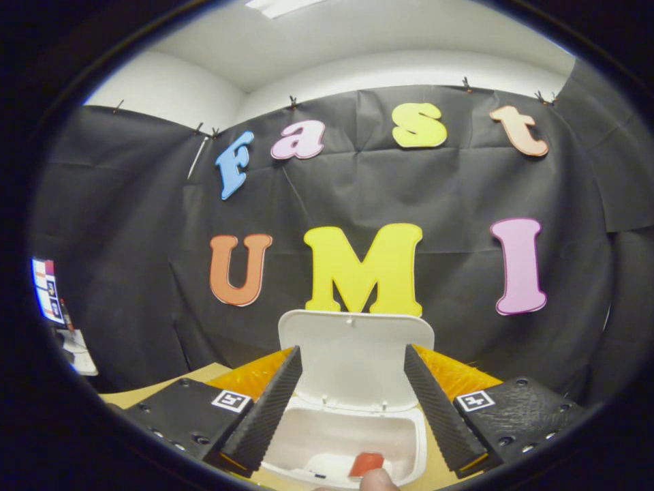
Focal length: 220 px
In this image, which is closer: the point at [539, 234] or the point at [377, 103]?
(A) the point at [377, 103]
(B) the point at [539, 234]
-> B
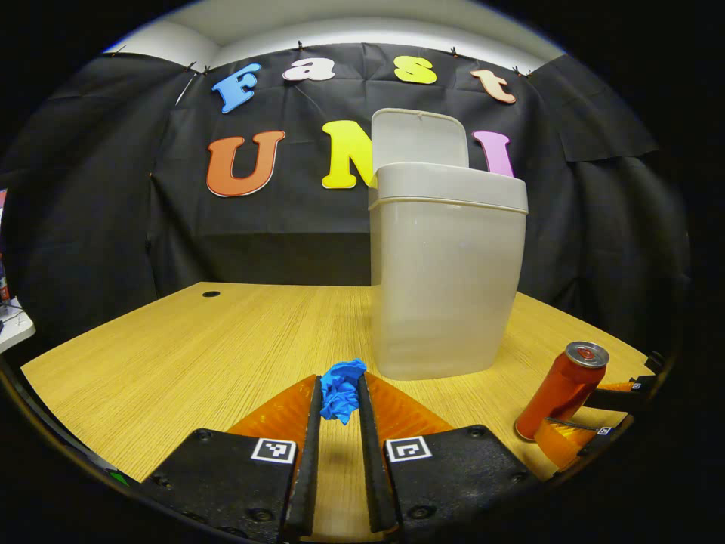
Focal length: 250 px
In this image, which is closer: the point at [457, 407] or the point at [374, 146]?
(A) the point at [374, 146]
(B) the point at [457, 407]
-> B
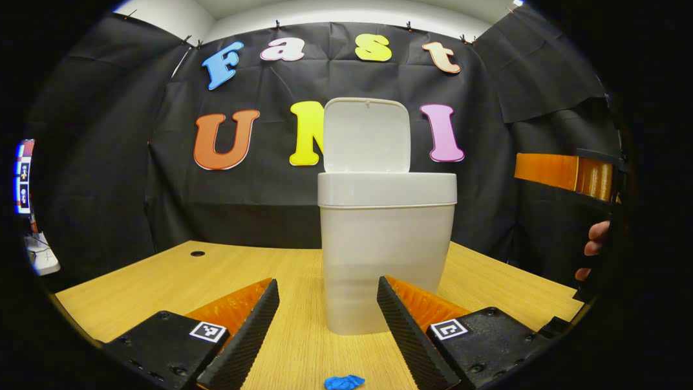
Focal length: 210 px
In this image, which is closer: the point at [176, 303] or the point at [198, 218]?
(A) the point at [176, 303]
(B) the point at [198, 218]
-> A
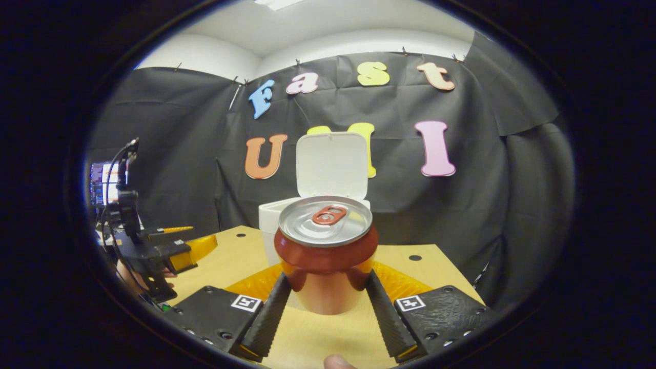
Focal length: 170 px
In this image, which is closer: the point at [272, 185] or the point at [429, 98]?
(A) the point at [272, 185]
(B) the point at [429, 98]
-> B
